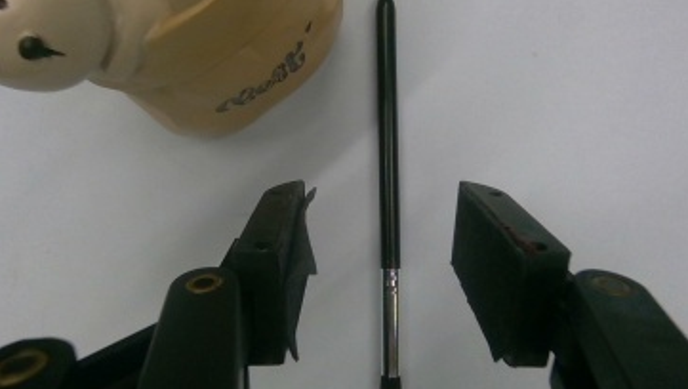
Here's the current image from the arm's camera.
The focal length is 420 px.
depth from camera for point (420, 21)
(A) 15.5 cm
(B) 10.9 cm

A

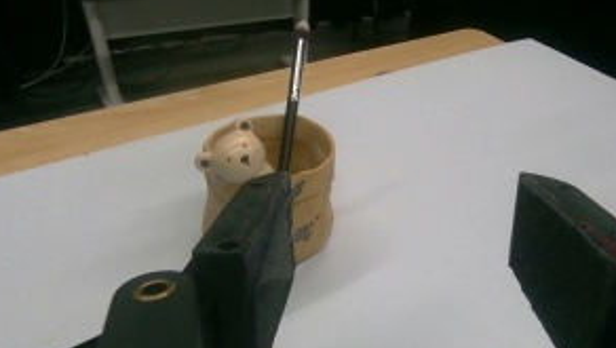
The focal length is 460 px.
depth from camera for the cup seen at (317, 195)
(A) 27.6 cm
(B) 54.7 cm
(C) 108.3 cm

A

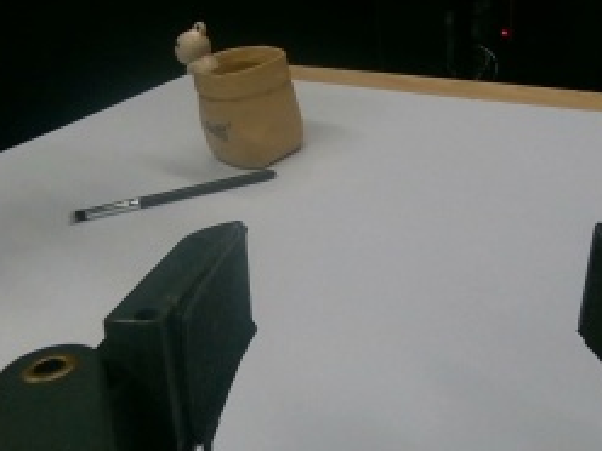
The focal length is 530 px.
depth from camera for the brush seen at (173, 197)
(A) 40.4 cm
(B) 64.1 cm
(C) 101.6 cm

A

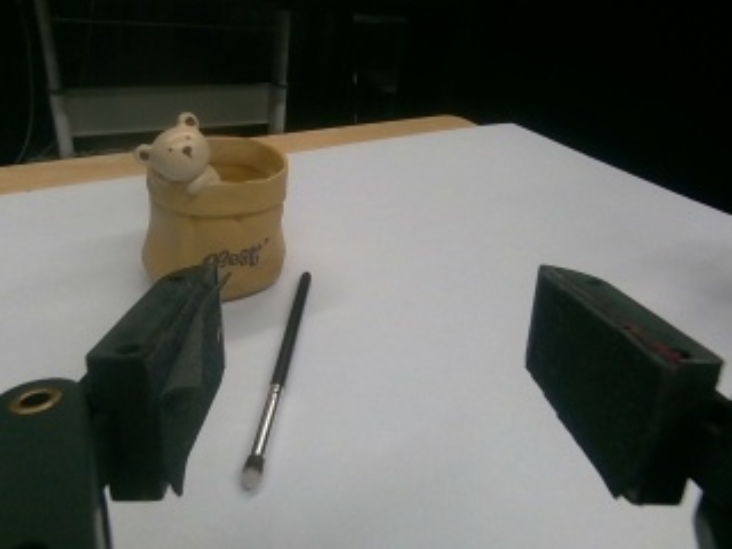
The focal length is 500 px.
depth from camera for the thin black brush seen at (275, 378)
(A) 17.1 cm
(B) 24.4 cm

B

